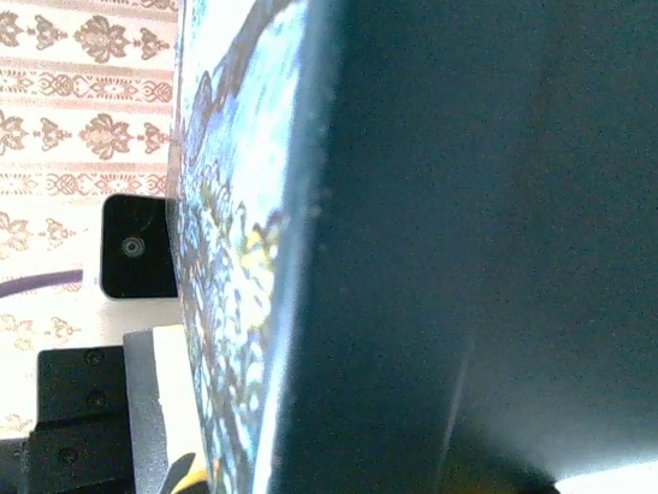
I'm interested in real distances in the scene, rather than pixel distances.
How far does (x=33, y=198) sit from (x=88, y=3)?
0.966ft

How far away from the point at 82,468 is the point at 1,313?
0.646m

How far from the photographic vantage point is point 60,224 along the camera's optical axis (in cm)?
69.3

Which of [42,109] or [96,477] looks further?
[42,109]

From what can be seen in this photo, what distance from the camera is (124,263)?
18.1cm

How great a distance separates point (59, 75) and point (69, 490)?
0.699 metres

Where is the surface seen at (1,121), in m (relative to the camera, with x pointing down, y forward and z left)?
(-0.174, 0.667, 0.451)

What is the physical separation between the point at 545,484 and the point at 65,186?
764 mm

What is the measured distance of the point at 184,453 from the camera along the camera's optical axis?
4.46 inches

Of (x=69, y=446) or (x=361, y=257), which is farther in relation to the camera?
(x=69, y=446)

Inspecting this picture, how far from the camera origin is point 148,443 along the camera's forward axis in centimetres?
12.8

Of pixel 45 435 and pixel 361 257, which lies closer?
pixel 361 257

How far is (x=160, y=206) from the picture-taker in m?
0.189

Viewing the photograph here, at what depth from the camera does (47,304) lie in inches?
27.17

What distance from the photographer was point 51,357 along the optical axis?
15.7 cm

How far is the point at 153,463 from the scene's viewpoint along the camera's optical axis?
4.85 inches

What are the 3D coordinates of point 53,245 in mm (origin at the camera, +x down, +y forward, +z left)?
(-3, 691, 395)

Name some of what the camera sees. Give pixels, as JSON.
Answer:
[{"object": "box", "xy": [508, 196]}]
